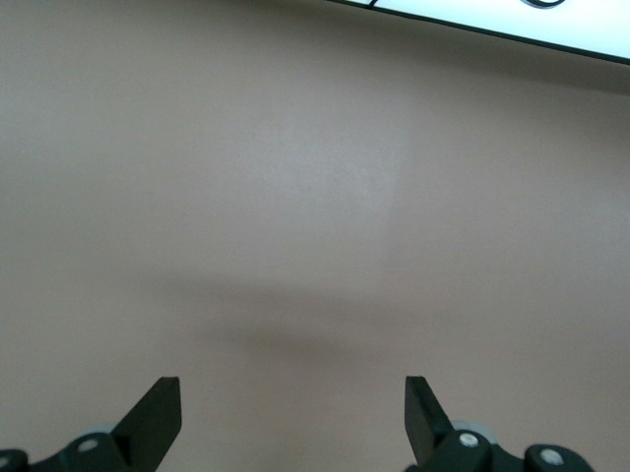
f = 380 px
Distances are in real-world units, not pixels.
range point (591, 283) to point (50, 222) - 86.9 centimeters
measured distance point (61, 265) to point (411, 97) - 61.0 centimeters
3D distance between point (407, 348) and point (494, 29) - 51.1 centimeters
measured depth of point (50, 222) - 59.3 centimeters
